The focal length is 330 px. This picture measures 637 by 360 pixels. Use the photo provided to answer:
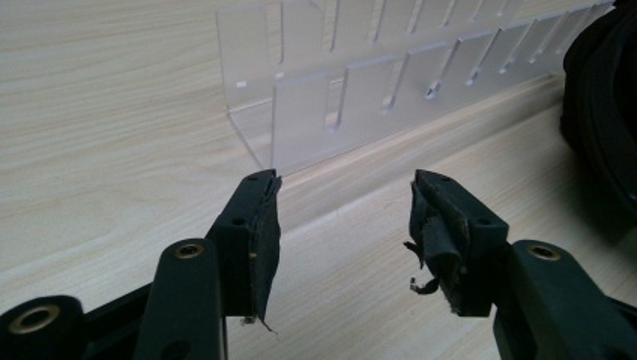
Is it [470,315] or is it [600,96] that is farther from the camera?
[600,96]

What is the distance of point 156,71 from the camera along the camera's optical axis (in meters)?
0.24

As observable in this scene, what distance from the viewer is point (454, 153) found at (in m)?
0.23

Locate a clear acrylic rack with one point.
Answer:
(361, 98)

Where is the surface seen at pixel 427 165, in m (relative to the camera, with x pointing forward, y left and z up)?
(0.216, -0.072, 0.010)

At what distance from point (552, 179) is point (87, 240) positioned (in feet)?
0.93

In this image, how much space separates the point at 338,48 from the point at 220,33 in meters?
0.08

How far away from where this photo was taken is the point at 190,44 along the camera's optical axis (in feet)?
0.86

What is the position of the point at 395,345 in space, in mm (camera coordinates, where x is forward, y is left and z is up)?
(147, -35, -75)

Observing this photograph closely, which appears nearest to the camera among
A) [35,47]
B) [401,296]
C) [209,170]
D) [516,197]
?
[401,296]

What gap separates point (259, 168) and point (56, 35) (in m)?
0.20

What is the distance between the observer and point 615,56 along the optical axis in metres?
0.20

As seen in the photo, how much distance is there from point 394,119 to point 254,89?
3.68 inches

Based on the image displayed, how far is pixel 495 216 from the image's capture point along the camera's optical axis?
0.250 ft

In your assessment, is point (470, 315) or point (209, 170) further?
point (209, 170)

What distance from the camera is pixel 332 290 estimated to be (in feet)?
0.52

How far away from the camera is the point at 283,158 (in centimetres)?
17.6

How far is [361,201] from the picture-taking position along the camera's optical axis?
0.629 feet
